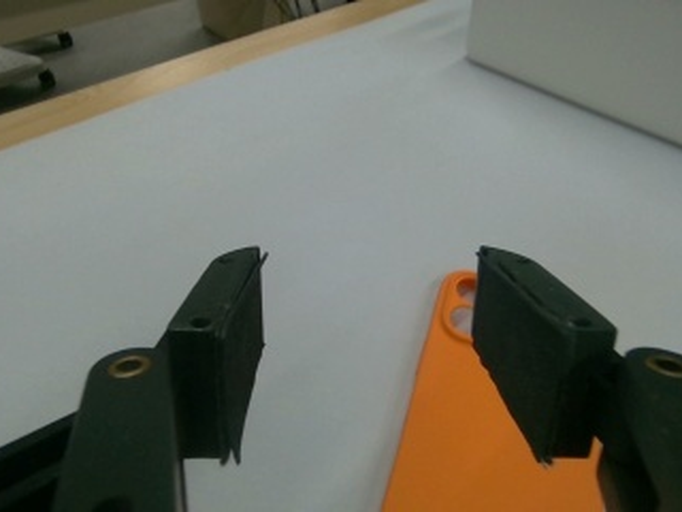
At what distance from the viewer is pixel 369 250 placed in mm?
267

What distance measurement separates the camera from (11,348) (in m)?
0.215

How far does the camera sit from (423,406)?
192 mm

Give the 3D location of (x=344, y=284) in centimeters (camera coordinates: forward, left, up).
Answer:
(24.9, -0.1, -1.5)

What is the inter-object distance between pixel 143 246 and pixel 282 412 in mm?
133

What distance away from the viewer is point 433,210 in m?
0.293

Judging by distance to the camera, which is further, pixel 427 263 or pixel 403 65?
pixel 403 65

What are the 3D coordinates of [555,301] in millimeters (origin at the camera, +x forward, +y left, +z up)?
(79, -36, -8)

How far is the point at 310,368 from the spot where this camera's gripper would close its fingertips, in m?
0.112

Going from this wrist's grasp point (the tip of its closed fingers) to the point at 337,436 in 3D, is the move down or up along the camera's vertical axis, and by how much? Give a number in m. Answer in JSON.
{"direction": "down", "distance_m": 0.068}

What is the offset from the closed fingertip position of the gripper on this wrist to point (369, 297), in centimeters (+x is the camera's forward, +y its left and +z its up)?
(13.0, -1.0, -1.4)

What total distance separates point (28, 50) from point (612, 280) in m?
2.247

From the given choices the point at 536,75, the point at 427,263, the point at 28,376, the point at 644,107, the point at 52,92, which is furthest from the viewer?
the point at 52,92

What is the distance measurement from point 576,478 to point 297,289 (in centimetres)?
14.7

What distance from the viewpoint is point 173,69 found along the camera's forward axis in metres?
0.458

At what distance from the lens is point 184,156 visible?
1.063ft

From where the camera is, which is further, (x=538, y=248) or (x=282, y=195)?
(x=282, y=195)

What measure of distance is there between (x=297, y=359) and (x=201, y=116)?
233mm

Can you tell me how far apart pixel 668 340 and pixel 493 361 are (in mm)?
189

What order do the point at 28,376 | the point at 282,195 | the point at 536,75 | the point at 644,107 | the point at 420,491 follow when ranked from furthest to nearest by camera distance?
the point at 536,75, the point at 644,107, the point at 282,195, the point at 28,376, the point at 420,491

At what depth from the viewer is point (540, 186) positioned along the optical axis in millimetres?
312

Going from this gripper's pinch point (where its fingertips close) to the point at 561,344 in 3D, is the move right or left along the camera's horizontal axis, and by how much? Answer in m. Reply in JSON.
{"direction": "right", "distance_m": 0.029}

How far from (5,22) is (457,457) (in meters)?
1.429

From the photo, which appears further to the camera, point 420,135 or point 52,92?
point 52,92

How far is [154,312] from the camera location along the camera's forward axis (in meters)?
0.232

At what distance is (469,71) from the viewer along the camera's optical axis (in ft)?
1.391

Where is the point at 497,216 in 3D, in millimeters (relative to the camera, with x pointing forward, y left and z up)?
(290, -97, 24)
